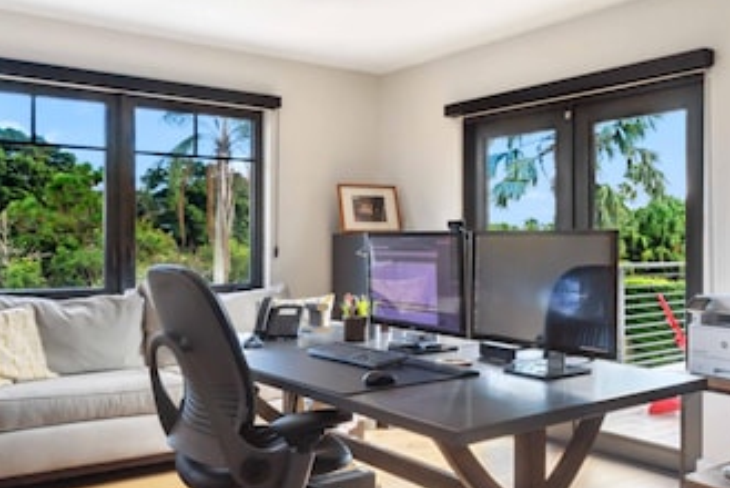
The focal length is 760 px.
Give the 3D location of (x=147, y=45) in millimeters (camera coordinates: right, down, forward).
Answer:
(-1247, -1155, 4688)

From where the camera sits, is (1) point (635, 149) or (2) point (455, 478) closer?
(2) point (455, 478)

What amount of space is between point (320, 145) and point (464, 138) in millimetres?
1050

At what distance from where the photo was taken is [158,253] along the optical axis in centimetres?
472

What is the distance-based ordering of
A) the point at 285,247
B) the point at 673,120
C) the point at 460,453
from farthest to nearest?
the point at 285,247 > the point at 673,120 > the point at 460,453

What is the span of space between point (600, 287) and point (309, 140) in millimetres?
3534

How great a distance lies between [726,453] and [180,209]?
3.37 m

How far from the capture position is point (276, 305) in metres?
3.05

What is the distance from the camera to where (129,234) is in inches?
182

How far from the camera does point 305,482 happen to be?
2.01m

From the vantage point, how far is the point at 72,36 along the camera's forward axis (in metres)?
4.46

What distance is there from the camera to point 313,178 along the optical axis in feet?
17.3

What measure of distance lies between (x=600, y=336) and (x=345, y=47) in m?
3.38

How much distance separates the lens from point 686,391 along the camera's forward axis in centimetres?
192

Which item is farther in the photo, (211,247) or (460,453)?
(211,247)

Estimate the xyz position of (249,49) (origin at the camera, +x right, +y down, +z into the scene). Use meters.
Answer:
(-0.71, -1.22, 4.98)

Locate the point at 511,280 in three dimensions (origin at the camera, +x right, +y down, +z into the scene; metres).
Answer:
(0.44, 0.11, 2.25)

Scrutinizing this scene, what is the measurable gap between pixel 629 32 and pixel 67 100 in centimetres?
307

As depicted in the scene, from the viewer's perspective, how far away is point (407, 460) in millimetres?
2258

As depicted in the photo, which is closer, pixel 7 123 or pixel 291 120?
pixel 7 123

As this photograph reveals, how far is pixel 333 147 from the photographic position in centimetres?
536

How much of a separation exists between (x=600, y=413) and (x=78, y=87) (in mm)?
3679

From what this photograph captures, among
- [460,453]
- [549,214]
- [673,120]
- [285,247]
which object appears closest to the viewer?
[460,453]
